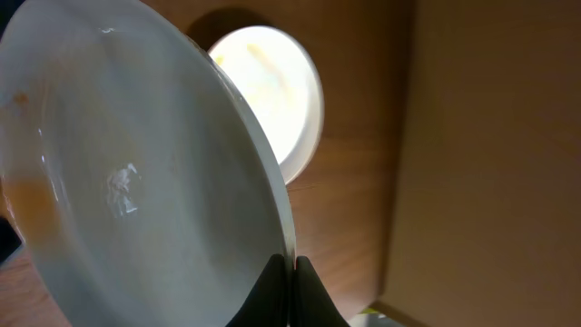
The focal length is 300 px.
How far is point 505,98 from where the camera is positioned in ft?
1.655

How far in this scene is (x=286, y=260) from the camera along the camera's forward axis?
88 millimetres

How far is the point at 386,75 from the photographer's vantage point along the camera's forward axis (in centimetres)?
57.7

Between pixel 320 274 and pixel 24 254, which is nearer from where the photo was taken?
pixel 24 254

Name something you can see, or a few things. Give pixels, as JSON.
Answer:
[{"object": "white plate", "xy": [136, 182]}]

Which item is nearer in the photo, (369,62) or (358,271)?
(369,62)

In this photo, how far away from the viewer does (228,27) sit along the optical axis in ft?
1.051

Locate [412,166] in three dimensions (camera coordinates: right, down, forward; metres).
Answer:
(0.266, 0.009, 0.627)

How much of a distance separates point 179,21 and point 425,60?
503mm

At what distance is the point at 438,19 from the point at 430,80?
11.7 cm

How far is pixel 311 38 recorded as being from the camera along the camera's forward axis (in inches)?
16.35

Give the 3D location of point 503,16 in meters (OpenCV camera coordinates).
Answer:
(0.371, -0.250, 0.501)

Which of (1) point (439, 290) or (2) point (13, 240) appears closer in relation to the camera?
(2) point (13, 240)

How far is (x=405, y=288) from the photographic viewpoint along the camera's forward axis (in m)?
0.649

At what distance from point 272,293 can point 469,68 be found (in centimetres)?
61.6

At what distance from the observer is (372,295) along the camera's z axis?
66.0 centimetres

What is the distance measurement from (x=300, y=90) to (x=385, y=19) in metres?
0.284

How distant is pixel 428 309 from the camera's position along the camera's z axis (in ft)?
2.011
